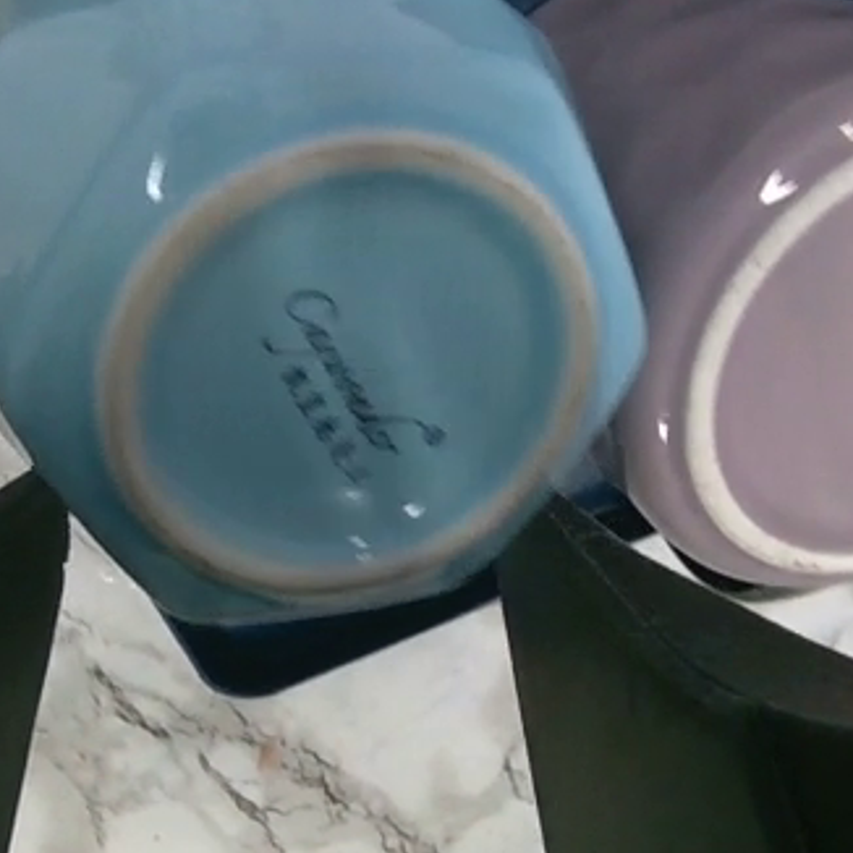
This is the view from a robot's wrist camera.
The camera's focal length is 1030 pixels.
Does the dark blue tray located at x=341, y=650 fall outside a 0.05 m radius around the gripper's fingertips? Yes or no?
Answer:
yes
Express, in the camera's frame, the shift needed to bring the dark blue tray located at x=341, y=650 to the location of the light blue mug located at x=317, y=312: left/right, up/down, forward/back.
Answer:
left 0.005 m, then up 0.072 m, then back 0.156 m
